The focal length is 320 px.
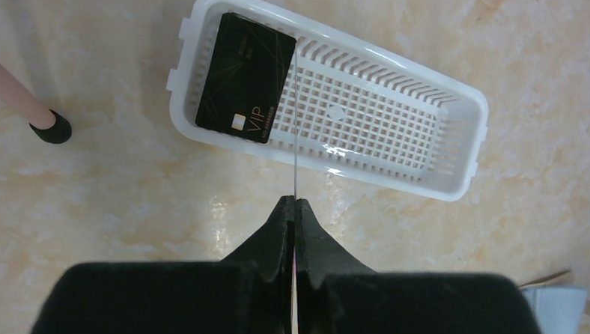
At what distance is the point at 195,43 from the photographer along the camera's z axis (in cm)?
21.6

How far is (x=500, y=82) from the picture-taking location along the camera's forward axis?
355 millimetres

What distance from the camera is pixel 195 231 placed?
0.272 m

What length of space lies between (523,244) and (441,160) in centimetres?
18.3

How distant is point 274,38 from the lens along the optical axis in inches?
9.63

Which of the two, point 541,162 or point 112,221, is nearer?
point 112,221

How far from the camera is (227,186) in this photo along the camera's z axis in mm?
275

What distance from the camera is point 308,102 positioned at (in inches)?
11.21

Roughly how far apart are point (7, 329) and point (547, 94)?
571 millimetres

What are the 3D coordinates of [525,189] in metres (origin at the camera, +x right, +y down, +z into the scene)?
(0.277, 0.027, 0.387)

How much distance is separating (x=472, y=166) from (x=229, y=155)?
226mm

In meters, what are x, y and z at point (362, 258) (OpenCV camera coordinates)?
(0.068, 0.093, 0.327)

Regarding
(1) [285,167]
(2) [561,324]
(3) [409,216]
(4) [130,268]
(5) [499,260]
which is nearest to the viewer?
(4) [130,268]

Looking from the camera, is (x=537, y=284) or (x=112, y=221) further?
(x=537, y=284)

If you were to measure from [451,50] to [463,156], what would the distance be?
11.1 centimetres

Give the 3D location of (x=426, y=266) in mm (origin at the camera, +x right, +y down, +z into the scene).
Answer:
(144, 110, 354)

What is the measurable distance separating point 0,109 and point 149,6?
0.412 ft

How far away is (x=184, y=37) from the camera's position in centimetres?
21.5

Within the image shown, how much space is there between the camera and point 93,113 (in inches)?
9.36

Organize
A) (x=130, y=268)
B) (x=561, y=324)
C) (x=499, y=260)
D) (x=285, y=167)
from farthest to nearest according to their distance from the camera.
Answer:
(x=561, y=324) > (x=499, y=260) > (x=285, y=167) > (x=130, y=268)

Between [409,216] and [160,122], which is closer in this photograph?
[160,122]

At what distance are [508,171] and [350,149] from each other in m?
0.210

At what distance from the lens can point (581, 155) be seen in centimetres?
41.1
